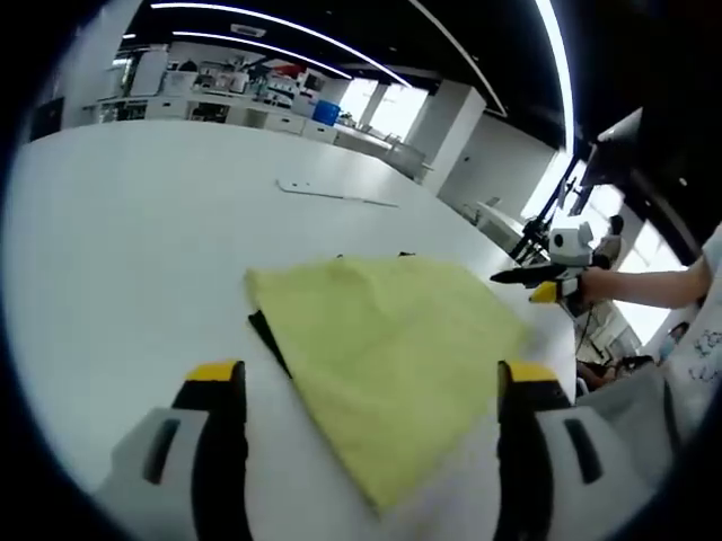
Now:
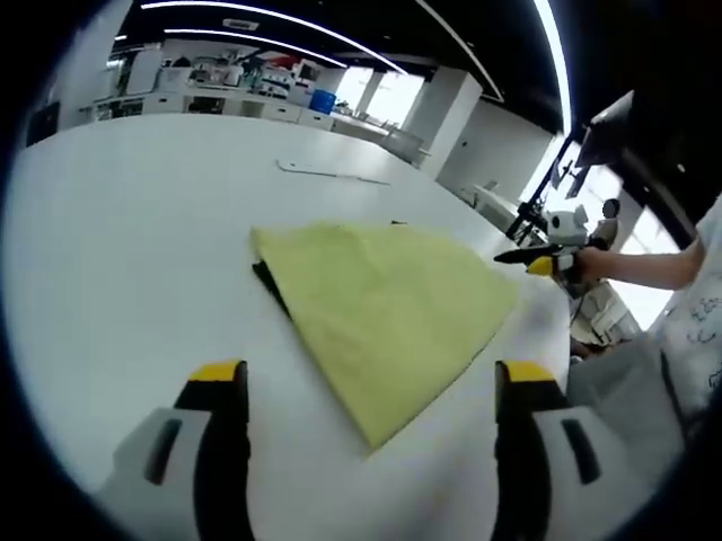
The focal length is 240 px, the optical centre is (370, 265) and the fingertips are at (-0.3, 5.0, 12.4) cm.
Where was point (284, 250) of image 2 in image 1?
[284, 295]
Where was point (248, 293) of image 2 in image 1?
[244, 339]
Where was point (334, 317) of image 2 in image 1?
[339, 375]
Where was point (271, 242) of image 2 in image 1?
[268, 287]
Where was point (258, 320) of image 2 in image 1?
[256, 366]
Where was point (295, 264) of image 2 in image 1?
[295, 312]
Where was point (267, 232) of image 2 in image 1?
[265, 274]
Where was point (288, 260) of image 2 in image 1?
[287, 307]
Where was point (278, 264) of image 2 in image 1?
[276, 313]
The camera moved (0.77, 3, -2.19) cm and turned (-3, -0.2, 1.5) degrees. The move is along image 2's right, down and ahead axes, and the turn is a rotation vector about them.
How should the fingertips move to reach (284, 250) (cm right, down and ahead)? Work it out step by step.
Match in image 1: (284, 295)
Lens distortion: small
Corrected for the turn = (284, 295) rotated by (3, 0.2, -1.5) degrees = (286, 284)
Parallax in y = 284 - 250 = 34 px
Pixels from centre = 284 - 265 = 19 px
Depth = (focal length × move down - pixels from centre × move ahead) / parallax = (240 × 3 - 19 × (-2.19)) / 34 = (720 - (-41.61)) / 34 = 761.61 / 34 = 22.4 cm
Right of the camera ≈ -8.4 cm
Down from the camera ≈ -1.5 cm
From the fingertips = (right, down, depth) - fingertips = (-8.4, -1.5, 22.4) - (-0.3, 5.0, 12.4) = (-8.1, -6.5, 10.0) cm
Between the fingers? no
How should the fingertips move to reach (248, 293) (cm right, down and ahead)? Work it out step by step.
Match in image 1: (244, 339)
Lens distortion: too large to triangulate
Depth ≈ 16.7 cm
Right of the camera ≈ -9.4 cm
Down from the camera ≈ 2.2 cm
From the fingertips = (right, down, depth) - fingertips = (-9.4, 2.2, 16.7) - (-0.3, 5.0, 12.4) = (-9.1, -2.8, 4.3) cm
Between the fingers? no
